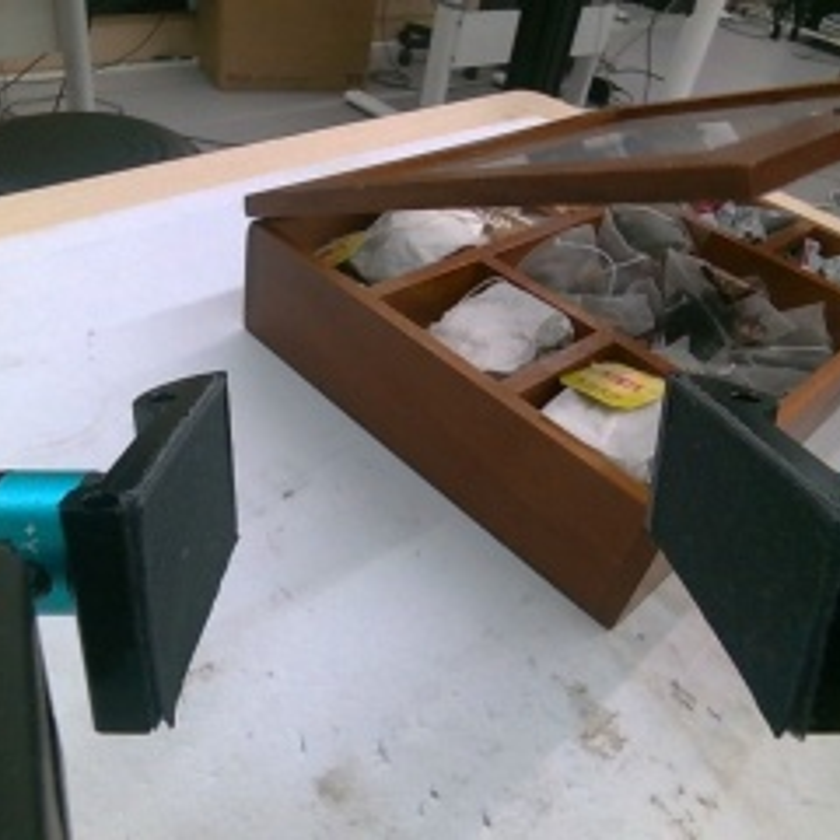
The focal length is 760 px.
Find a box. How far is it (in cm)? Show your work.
Position in the image: (278, 43)
Edge pixels: (201, 45), (369, 45)
Span in pixels = 369 - 201 = 168 px
True span: about 54.6 cm
Depth = focal length * true span / span in pixels = 760 * 54.6 / 168 = 247.0 cm
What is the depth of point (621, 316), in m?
0.289
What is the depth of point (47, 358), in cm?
29.9
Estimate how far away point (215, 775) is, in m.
0.189
